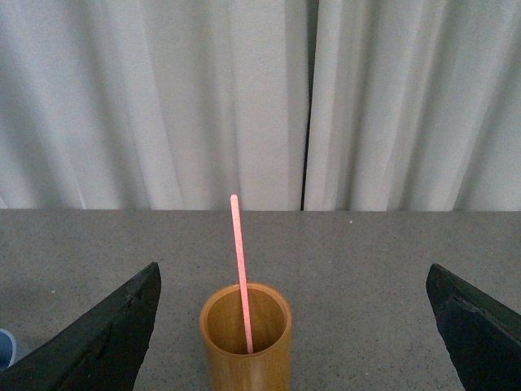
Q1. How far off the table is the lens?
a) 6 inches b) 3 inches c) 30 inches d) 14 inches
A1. d) 14 inches

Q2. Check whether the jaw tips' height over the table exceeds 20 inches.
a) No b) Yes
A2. a) No

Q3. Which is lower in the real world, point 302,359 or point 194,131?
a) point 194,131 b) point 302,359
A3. b) point 302,359

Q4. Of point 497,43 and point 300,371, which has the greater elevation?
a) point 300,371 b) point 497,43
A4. b) point 497,43

